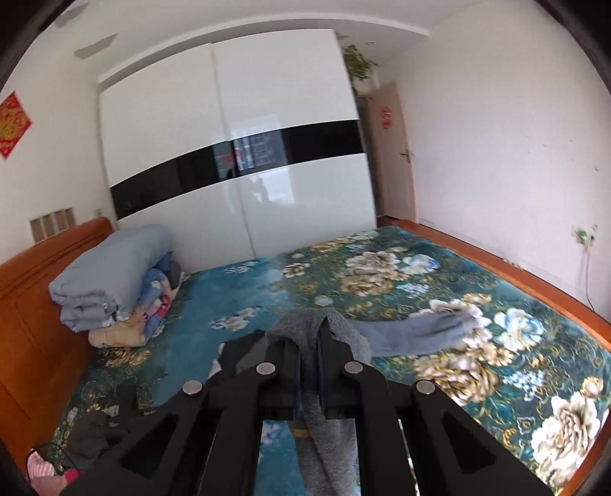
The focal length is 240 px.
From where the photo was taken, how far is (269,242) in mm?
1745

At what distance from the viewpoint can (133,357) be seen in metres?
0.74

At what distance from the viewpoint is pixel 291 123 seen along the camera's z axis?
4.830ft

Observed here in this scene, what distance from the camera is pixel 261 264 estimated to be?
4.588 feet

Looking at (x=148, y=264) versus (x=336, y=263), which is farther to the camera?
(x=336, y=263)

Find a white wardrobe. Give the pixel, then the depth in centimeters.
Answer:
[237,152], 147.3 centimeters

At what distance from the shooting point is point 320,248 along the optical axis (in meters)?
1.46

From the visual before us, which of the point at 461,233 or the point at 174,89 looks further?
the point at 461,233

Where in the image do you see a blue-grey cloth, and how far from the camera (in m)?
[420,332], 0.636 m

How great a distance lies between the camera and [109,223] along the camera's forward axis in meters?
1.20

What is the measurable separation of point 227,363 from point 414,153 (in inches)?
113.09

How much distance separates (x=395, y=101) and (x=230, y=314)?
9.865 feet

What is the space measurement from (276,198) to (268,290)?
81.9cm

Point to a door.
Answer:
[393, 152]

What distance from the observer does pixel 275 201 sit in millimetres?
1658

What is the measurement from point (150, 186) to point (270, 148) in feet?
3.07

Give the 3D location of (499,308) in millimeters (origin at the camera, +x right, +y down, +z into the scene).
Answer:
(673, 161, 588)

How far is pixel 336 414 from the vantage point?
0.214 ft

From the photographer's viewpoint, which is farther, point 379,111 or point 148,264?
point 379,111

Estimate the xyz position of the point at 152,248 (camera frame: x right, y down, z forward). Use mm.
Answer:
(-759, -70, 1002)

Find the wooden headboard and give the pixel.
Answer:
(34, 305)
